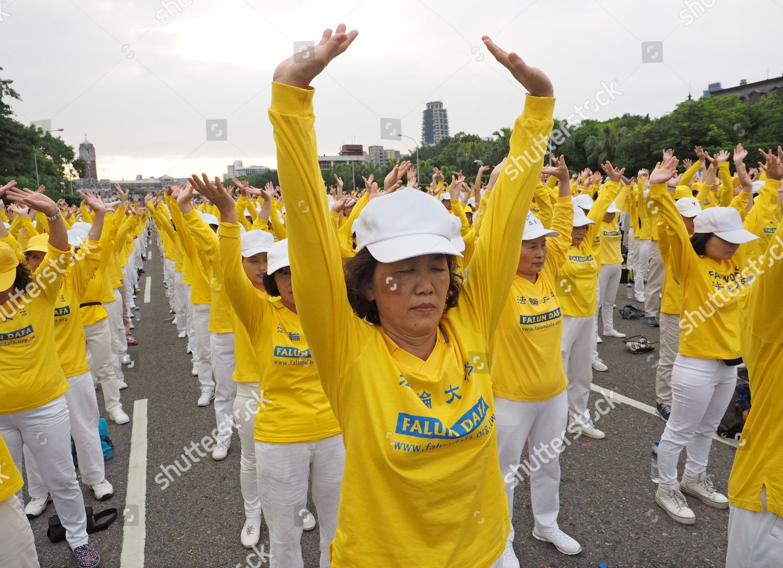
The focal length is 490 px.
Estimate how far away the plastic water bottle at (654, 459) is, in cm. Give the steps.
Edges: (655, 440), (654, 483)
Actual size ≈ 38.6 cm
Apparent size = √((655 − 654)² + (483 − 440)²) = 43 px
Depth = focal length × actual size ÷ apparent size = 490 × 38.6 ÷ 43 = 439.9 cm
